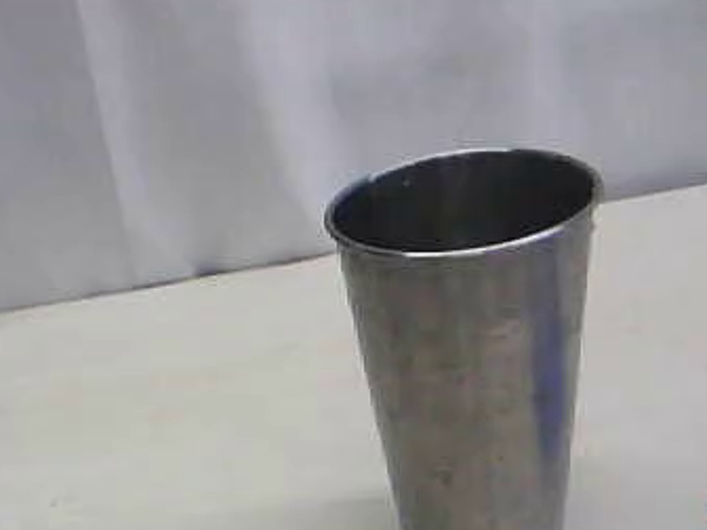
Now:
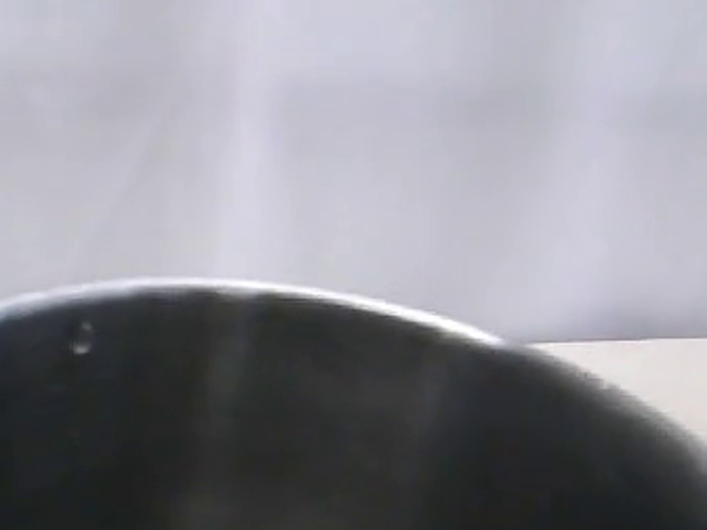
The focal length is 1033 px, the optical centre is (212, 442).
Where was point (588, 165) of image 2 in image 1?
out of view
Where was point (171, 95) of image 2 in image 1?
[486, 49]
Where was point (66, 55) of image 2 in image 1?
[417, 43]
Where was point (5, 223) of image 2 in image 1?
[392, 152]
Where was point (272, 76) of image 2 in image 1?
[553, 19]
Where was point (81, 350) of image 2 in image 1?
[406, 183]
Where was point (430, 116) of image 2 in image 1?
[677, 16]
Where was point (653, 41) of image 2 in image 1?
out of view
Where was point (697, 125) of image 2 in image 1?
out of view
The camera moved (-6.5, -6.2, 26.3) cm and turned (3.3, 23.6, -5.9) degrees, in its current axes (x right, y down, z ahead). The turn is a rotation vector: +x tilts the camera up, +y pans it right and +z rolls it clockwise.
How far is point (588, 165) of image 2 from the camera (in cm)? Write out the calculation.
Same point in image 1: out of view, so can't triangulate
Depth by eye ≈ 45.5 cm
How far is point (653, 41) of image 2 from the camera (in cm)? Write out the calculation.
Same point in image 1: out of view, so can't triangulate
Depth by eye ≈ 43.4 cm
